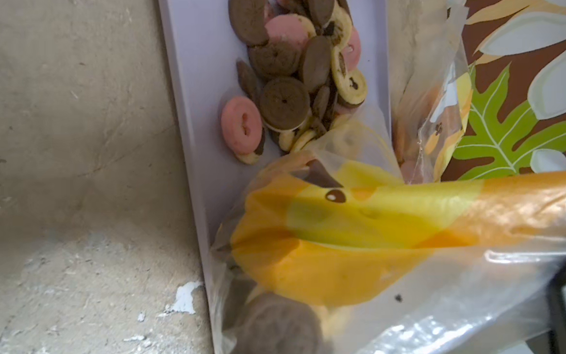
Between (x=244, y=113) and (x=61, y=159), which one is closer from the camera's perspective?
(x=61, y=159)

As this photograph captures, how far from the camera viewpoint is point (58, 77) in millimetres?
119

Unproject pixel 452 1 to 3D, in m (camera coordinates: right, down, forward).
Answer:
(0.305, -0.298, 0.698)

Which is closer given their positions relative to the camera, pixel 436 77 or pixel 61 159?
pixel 61 159

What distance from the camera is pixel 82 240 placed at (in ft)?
0.399

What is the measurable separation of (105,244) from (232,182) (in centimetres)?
7.8

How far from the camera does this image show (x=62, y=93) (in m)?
0.119

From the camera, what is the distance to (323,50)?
21.5cm

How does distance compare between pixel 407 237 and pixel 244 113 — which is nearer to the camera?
pixel 407 237

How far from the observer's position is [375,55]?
364mm

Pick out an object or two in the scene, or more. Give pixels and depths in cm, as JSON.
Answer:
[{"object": "tray", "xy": [199, 31], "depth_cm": 17.2}, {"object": "bag", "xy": [379, 244], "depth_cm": 12.3}]

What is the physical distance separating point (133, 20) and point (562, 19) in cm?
70.0

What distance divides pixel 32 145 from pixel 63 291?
53mm

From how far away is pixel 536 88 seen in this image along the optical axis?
624 millimetres

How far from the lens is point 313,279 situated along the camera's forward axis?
11.6 centimetres

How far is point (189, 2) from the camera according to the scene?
0.550 ft

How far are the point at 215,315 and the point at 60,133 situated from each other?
11.0 cm

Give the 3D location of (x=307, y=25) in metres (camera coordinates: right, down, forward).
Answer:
(0.013, -0.083, 0.212)
